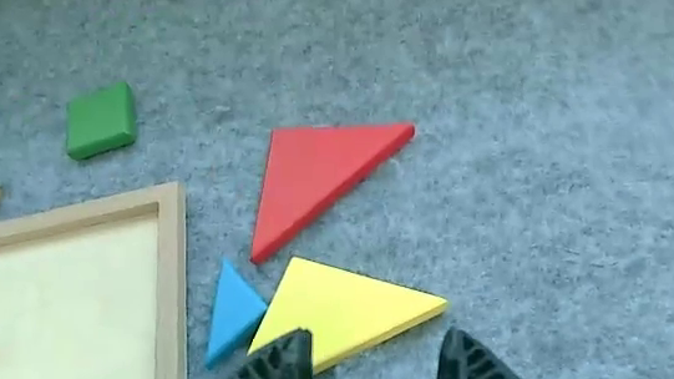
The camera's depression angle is 56°.
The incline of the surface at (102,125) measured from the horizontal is 1°.
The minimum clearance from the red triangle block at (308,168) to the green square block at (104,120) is 7.5 cm.
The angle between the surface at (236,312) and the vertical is 89°.
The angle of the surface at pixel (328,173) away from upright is 88°.
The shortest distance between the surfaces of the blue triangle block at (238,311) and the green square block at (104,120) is 9.6 cm.
